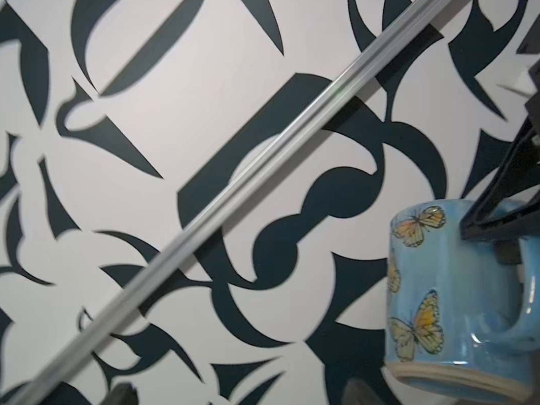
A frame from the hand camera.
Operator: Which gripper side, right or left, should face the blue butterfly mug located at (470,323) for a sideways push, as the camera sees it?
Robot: right
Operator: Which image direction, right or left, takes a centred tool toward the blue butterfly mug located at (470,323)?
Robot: right
